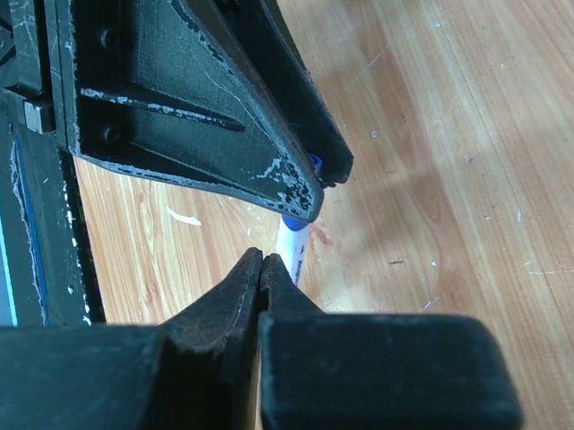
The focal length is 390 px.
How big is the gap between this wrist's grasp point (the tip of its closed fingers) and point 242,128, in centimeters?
5.4

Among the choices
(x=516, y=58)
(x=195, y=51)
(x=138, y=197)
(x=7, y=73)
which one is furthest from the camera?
(x=7, y=73)

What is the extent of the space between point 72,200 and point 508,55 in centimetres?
33.5

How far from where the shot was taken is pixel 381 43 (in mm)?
192

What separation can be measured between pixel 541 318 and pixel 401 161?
89mm

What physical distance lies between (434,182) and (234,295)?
122 mm

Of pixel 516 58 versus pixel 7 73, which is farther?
pixel 7 73

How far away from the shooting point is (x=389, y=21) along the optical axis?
0.190 meters

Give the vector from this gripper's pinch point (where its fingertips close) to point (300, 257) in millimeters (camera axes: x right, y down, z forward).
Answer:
(16, 3, 32)

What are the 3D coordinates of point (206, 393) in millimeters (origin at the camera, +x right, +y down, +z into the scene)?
(-11, 25, 54)

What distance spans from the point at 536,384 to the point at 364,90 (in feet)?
0.503

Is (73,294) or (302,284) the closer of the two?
(302,284)

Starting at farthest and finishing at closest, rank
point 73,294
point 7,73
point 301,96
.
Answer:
point 7,73 → point 73,294 → point 301,96

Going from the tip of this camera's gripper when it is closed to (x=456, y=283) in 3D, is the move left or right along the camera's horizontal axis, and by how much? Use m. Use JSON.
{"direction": "right", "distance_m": 0.086}

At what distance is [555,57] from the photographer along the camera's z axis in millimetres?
156

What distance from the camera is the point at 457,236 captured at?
17.5 centimetres

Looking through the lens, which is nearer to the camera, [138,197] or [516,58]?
[516,58]

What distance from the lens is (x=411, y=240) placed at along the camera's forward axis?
186mm

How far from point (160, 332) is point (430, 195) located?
0.167 meters

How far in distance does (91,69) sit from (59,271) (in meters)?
0.289

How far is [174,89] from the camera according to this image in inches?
4.66

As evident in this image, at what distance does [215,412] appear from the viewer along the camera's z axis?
6.0 cm

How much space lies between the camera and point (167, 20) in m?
0.109

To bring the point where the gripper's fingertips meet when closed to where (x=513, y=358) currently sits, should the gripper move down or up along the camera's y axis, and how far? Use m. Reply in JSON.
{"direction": "down", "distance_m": 0.044}

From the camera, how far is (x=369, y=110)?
19.5 centimetres

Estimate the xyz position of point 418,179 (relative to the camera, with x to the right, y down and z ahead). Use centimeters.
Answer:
(6.2, -1.7, 18.4)

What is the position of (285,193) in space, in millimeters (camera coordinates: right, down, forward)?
(0, -7, 123)
